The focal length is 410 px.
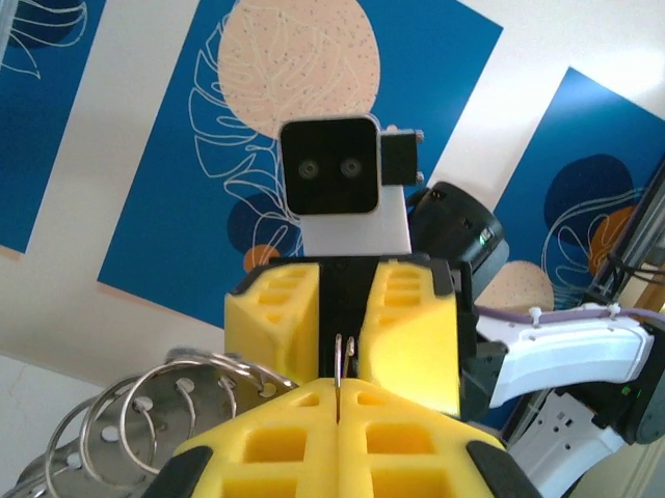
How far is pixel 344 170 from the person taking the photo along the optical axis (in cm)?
17.0

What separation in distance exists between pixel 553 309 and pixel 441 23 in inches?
20.45

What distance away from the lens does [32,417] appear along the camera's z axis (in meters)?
0.515

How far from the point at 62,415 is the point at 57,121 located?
40.9 cm

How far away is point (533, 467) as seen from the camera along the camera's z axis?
40.6 centimetres

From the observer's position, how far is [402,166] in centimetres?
17.7

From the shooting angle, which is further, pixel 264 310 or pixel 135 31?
pixel 135 31

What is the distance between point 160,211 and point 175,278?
0.359ft

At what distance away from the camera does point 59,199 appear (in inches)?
23.93

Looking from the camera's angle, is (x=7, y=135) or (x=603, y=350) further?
(x=7, y=135)

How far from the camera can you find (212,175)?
2.036 feet

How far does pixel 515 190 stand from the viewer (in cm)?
67.1

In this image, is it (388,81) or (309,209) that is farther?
(388,81)

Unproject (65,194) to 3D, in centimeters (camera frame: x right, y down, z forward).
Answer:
(-40.0, -8.1, 60.7)

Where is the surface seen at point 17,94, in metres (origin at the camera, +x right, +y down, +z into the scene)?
(-0.444, -0.216, 0.569)

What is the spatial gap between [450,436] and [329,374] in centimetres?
11.0

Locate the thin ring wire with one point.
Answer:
(339, 363)

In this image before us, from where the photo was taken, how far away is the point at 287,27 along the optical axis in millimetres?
583
